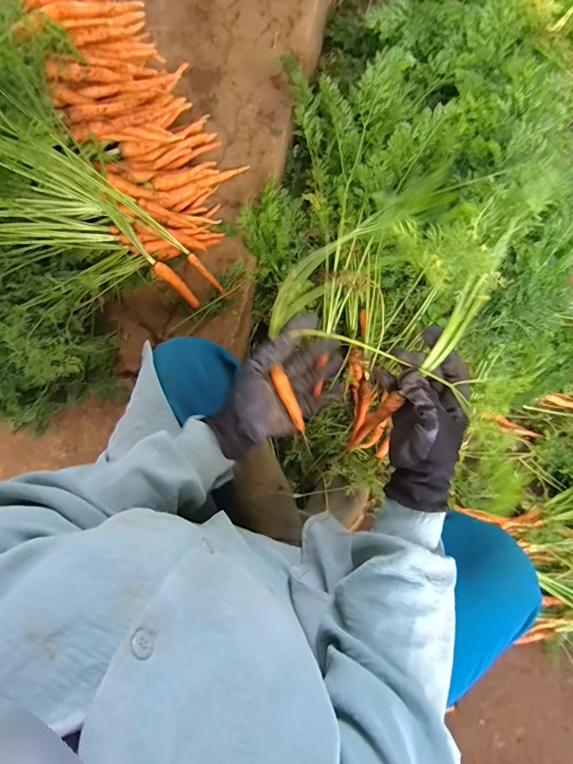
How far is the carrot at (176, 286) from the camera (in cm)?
64.5
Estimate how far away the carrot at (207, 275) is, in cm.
65.5
